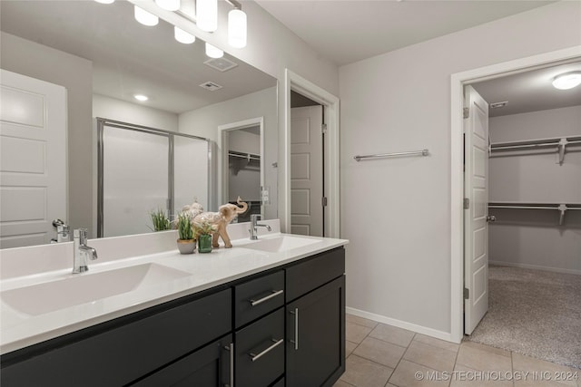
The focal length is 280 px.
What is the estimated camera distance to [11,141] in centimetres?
96

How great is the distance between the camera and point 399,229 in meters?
2.47

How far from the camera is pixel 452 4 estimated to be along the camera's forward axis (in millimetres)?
1872

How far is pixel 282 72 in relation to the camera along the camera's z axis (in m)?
2.12

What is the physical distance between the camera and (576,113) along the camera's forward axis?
3834mm

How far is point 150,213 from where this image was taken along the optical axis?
4.49 ft

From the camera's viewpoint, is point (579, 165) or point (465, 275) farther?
point (579, 165)

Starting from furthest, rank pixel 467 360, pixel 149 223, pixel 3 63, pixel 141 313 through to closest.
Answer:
pixel 467 360 > pixel 149 223 > pixel 3 63 > pixel 141 313

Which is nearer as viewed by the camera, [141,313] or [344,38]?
[141,313]

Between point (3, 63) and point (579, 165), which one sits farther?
point (579, 165)

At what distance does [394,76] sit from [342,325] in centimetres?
208

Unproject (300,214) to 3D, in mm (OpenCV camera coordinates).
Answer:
(96, 210, 2859)

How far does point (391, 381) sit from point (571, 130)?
4.34 m

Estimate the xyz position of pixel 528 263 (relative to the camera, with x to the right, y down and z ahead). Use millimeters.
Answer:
(3573, 1048, 4254)

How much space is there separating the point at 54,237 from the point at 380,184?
2281mm

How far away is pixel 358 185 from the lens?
2.69 meters

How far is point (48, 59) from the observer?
1.06m

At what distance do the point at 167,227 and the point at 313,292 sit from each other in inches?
31.6

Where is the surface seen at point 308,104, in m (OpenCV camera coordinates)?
(0.18, -0.90, 2.87)

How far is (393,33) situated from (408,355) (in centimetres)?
243

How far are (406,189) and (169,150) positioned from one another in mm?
1903

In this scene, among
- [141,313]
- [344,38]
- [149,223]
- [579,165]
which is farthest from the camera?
[579,165]

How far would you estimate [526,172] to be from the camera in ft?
13.8
